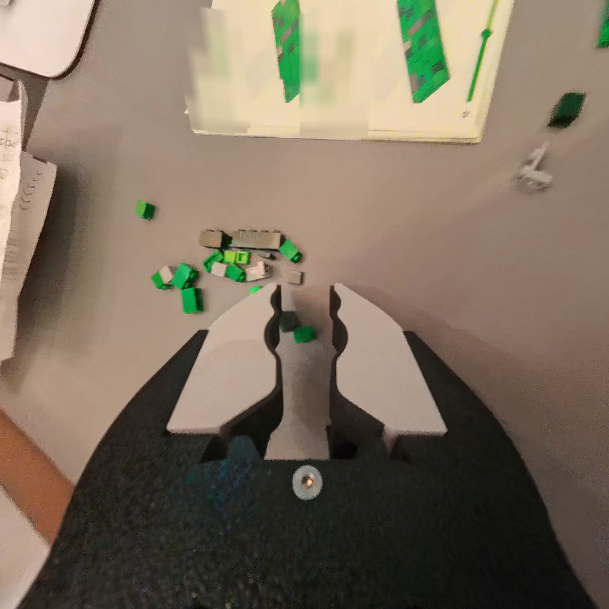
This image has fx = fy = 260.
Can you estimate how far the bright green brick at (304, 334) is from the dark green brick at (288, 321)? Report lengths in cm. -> 1.2cm
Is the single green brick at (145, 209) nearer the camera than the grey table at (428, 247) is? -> no
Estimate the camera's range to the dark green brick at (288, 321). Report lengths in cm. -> 14.6cm
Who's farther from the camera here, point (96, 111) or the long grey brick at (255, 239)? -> point (96, 111)
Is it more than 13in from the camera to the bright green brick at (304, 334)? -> no
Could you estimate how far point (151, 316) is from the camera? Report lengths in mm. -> 186mm
